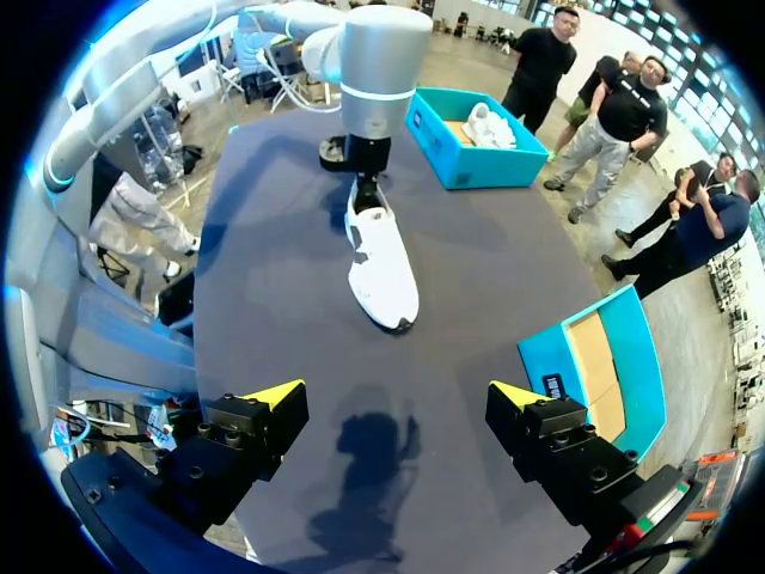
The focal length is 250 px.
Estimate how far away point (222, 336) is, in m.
0.404
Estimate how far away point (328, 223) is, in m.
0.524
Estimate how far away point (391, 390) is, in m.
0.408
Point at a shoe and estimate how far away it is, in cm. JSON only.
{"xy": [383, 257], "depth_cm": 40.6}
